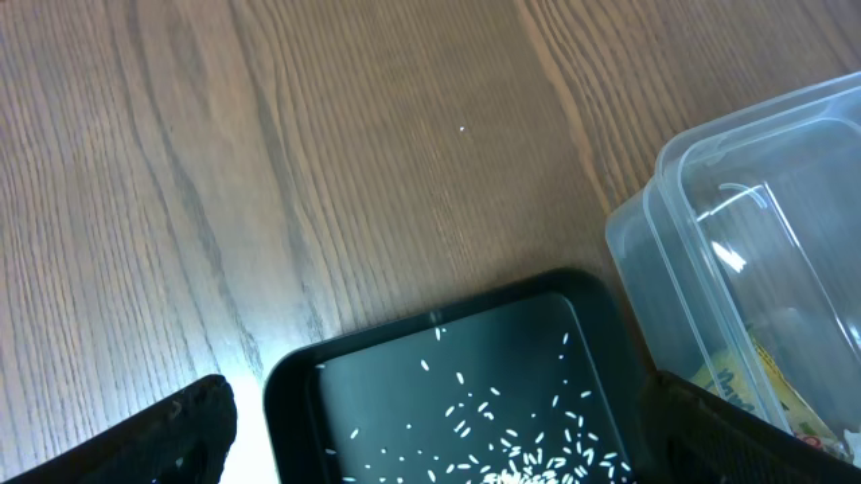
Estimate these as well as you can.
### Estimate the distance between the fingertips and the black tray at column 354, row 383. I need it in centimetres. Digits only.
17.5

